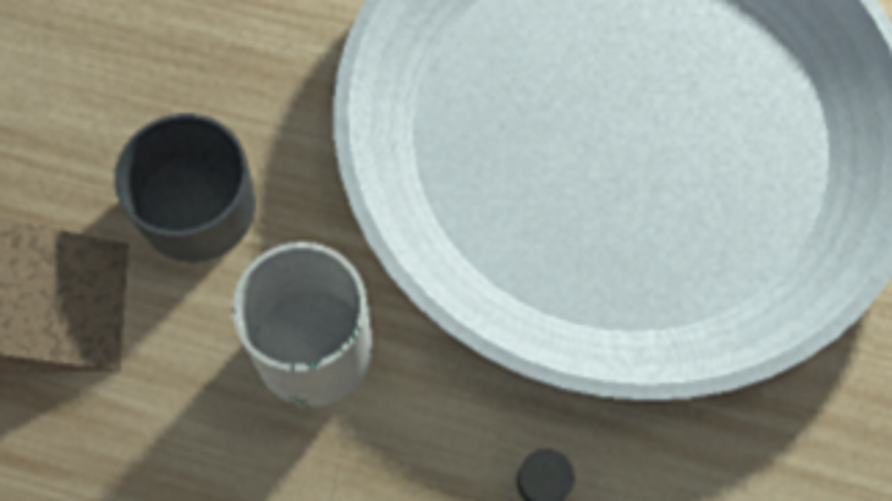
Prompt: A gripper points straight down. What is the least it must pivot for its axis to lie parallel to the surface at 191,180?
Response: Approx. 90°

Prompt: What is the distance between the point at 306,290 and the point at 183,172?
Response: Approx. 5.9cm

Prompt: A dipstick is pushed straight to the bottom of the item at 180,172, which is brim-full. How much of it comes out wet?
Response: Approx. 2.4cm

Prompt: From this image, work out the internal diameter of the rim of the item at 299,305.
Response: Approx. 3.3cm

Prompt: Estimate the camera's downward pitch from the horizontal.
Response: Approx. 70°

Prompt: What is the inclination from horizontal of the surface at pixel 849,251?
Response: Approx. 39°

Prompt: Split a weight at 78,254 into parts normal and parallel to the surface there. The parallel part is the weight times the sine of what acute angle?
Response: Approx. 38°

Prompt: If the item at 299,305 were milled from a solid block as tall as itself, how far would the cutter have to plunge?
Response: Approx. 3.8cm

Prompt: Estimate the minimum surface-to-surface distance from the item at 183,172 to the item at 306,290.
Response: Approx. 2.3cm

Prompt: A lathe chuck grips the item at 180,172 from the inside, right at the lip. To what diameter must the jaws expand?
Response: Approx. 3.7cm

